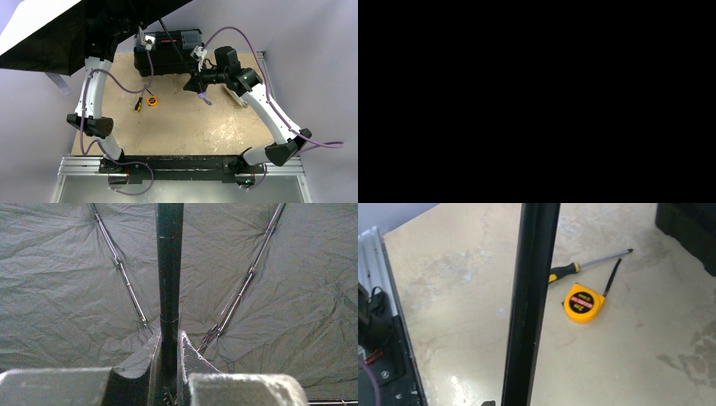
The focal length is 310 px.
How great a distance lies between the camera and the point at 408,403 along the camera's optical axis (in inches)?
19.62

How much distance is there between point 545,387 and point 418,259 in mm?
395

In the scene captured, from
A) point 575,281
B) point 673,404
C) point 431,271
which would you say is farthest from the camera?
point 431,271

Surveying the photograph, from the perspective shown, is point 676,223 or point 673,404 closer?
point 673,404

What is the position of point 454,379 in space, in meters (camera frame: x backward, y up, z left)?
(-0.509, -0.129, 0.144)

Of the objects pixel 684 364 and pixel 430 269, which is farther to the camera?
pixel 430 269

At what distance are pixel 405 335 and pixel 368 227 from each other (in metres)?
0.321

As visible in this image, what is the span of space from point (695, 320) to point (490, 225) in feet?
1.381

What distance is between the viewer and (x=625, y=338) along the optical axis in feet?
1.599

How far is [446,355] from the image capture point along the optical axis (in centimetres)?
53.2

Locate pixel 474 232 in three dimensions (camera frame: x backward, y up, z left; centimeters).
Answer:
(-64.7, 15.2, 13.3)

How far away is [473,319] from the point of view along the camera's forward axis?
21.83 inches

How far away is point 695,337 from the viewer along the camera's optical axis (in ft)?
1.536

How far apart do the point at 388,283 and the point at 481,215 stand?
0.810 feet

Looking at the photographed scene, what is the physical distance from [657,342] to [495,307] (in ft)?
0.905

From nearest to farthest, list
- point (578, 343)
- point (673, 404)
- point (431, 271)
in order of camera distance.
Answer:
point (673, 404)
point (578, 343)
point (431, 271)

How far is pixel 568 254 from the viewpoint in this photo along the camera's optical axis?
0.576 meters

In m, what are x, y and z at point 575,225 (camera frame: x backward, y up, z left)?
(-0.602, 0.149, -0.072)

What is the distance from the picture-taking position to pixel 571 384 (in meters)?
0.470

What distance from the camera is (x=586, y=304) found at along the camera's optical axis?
502mm

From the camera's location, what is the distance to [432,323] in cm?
56.8

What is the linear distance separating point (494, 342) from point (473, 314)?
73mm
